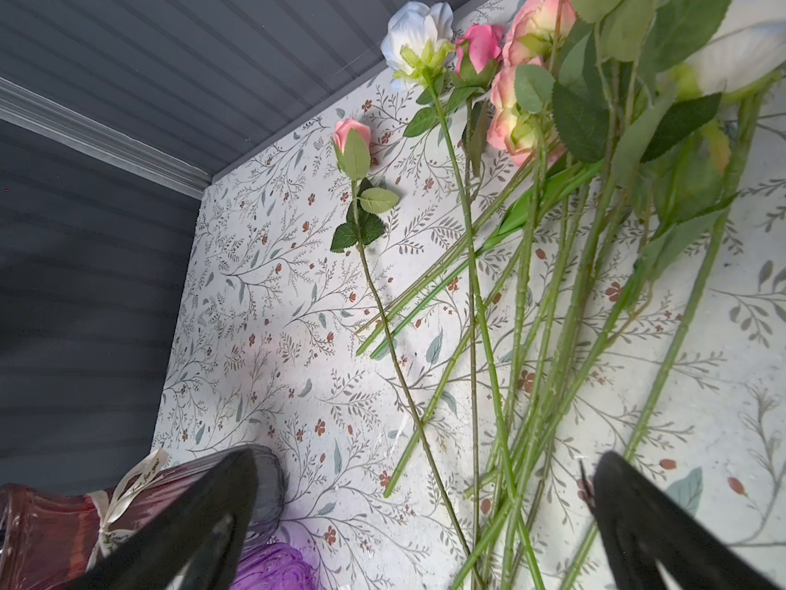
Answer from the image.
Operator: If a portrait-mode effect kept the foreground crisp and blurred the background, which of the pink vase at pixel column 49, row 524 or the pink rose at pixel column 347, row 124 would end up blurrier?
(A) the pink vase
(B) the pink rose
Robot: (B)
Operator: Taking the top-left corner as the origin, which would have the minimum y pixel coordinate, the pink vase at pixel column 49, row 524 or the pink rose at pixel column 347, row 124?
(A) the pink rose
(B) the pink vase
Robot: (A)
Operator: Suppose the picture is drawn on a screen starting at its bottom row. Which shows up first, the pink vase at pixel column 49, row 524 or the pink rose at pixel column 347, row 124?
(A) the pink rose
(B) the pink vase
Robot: (B)
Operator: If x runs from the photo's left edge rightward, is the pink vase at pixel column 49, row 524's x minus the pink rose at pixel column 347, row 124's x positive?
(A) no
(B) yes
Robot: (A)
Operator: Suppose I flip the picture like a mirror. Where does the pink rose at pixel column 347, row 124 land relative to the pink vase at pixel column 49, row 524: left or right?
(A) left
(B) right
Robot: (A)
